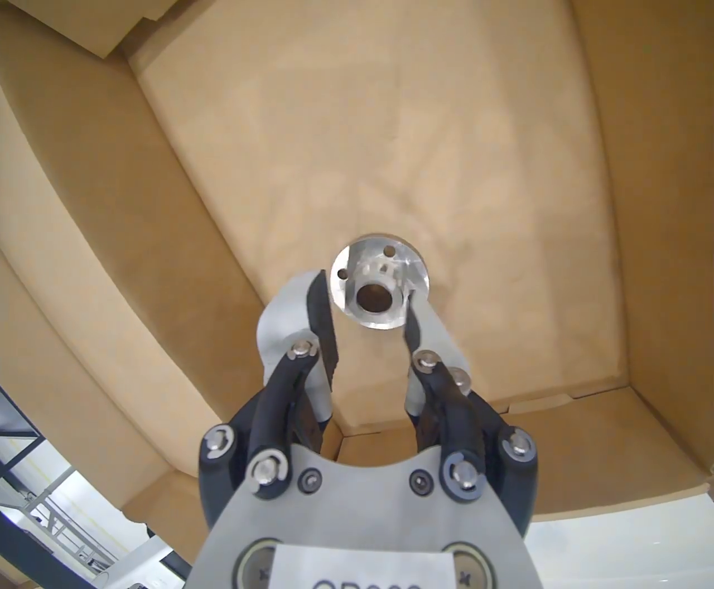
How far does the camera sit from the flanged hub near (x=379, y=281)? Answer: Close to 14.2 cm.
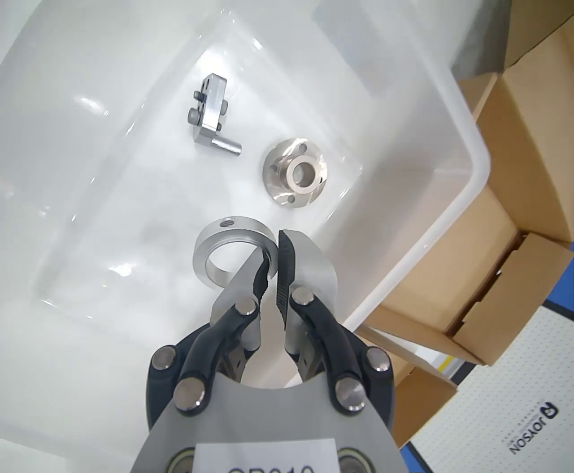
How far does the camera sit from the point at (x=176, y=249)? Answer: Close to 18.9 cm.
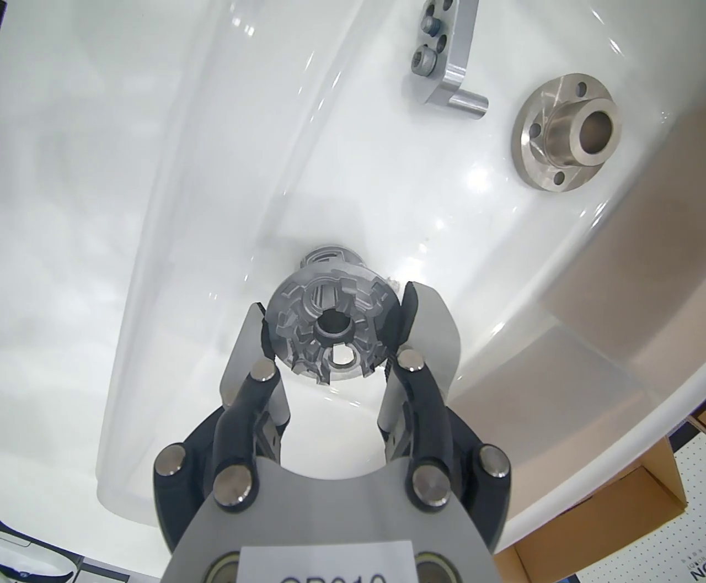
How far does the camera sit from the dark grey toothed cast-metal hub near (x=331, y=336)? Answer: Close to 11.2 cm.
